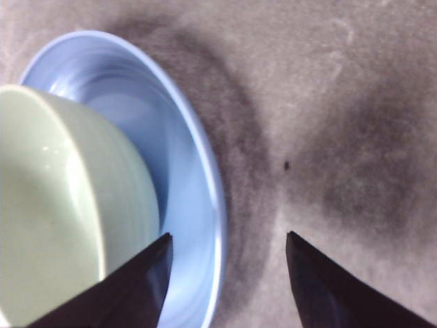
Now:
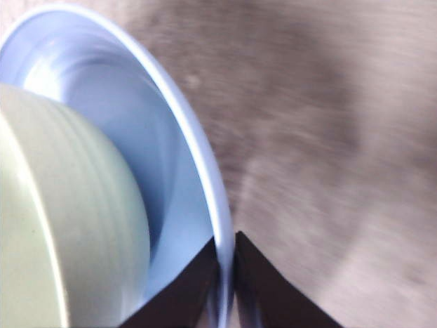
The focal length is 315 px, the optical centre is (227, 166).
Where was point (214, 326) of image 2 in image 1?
on the gripper
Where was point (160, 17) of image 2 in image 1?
out of view
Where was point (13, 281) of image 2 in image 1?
out of view
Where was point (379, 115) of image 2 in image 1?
[193, 21]
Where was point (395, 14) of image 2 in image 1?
out of view
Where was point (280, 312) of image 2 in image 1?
on the gripper
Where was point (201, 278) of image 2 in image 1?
on the gripper
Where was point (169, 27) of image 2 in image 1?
out of view
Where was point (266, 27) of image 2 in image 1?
out of view
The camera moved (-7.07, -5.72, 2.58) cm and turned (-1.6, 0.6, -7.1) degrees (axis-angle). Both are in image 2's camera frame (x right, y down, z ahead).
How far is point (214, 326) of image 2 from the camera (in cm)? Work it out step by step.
Same point in image 1: it moves with the camera, so can't triangulate
Estimated depth ~ 9.9 cm
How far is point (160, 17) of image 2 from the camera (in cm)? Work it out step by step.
Same point in image 1: out of view, so can't triangulate
Estimated depth ~ 19.3 cm
